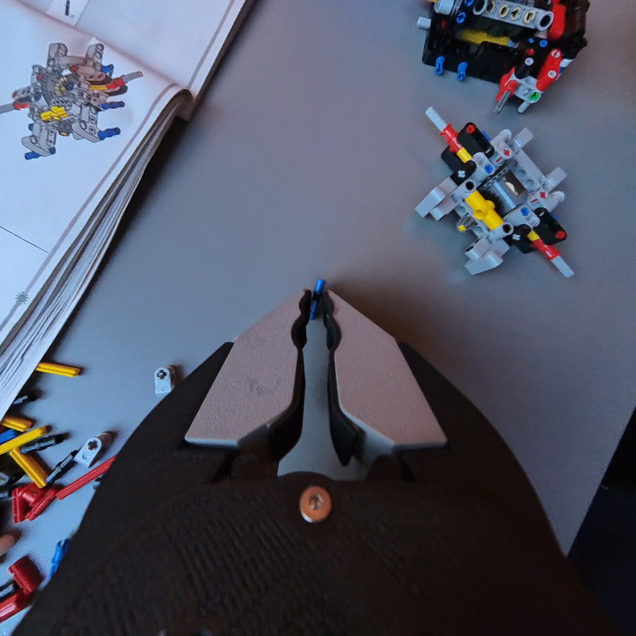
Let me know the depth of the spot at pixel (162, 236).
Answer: 6.1 inches
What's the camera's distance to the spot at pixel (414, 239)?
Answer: 6.7 inches
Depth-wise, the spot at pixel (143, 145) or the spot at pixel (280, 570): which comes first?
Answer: the spot at pixel (280, 570)
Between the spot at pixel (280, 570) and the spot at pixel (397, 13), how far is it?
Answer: 11.9 inches
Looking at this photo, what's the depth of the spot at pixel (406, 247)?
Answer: 6.7 inches
